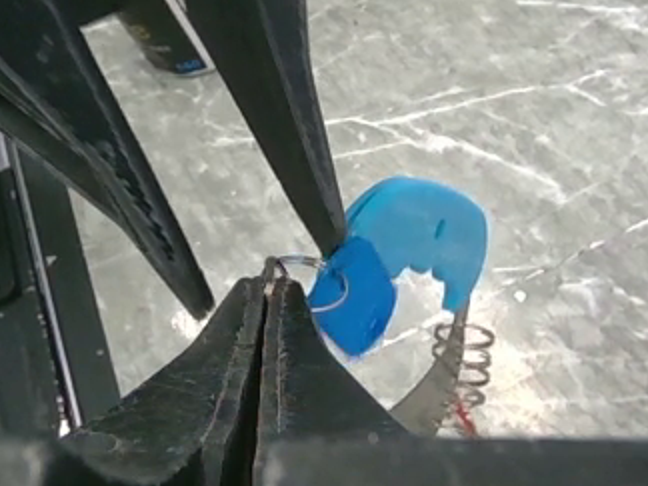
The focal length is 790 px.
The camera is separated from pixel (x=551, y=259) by 48.7 centimetres.
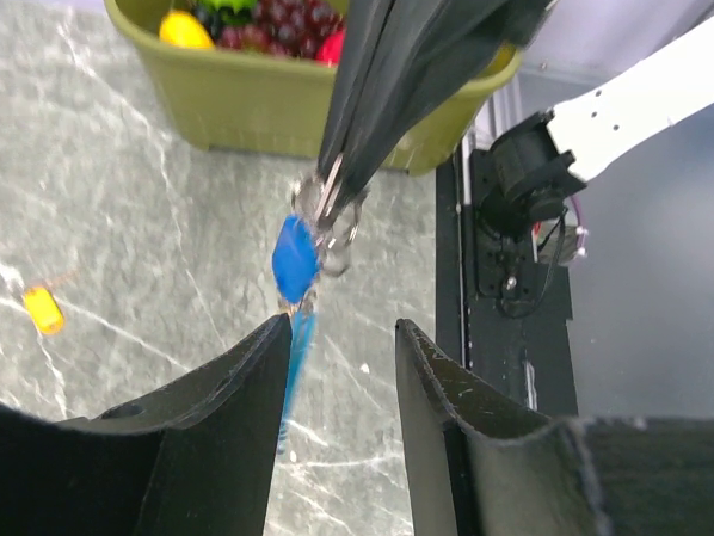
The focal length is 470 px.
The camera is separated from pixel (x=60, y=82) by 55.4 centimetres.
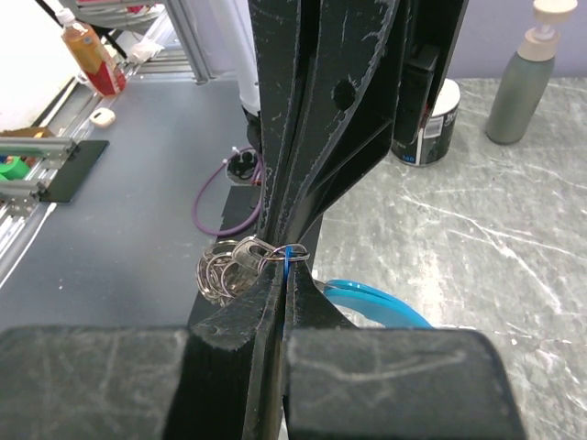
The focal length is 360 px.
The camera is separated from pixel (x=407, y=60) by 12.5 centimetres.
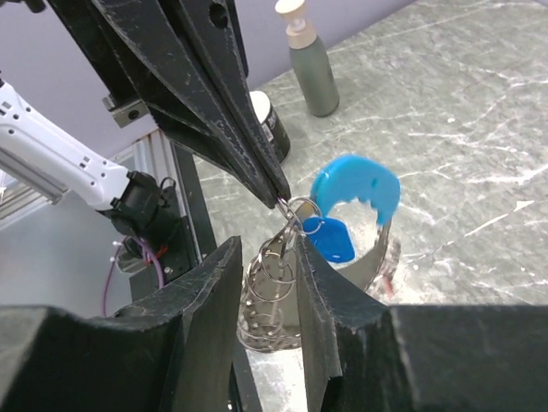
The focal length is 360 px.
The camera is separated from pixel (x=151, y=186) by 56.3 centimetres.
